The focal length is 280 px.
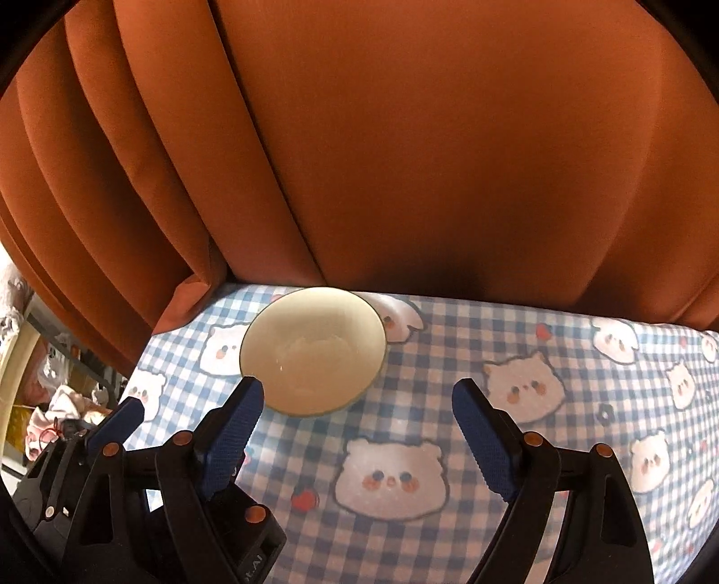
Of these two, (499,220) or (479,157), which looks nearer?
(479,157)

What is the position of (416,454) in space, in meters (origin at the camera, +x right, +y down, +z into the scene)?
(0.054, 0.133, 0.222)

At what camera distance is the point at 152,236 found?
33.5cm

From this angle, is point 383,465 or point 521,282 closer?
point 383,465

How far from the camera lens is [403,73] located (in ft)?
0.445

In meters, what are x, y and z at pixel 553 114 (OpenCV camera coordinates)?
(0.146, -0.144, 0.128)

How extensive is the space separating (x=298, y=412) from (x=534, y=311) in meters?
0.289

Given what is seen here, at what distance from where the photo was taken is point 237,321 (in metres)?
0.338

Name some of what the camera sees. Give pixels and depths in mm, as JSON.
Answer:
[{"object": "checked cloth", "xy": [404, 386], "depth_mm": 266}, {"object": "checked tablecloth", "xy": [449, 359], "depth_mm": 278}, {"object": "curtain", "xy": [404, 157], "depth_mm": 193}, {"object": "bowl", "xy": [314, 351], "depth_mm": 269}]

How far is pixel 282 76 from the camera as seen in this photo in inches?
5.61

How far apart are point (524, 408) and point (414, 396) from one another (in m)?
0.117

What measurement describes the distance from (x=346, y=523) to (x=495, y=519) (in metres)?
0.133

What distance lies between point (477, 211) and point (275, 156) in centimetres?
18.5

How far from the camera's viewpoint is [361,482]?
21.0 centimetres

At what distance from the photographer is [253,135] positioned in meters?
0.182

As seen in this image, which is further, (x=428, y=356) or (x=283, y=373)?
(x=428, y=356)

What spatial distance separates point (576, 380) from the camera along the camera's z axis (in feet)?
0.775

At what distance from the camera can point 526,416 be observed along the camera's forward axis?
0.226 metres
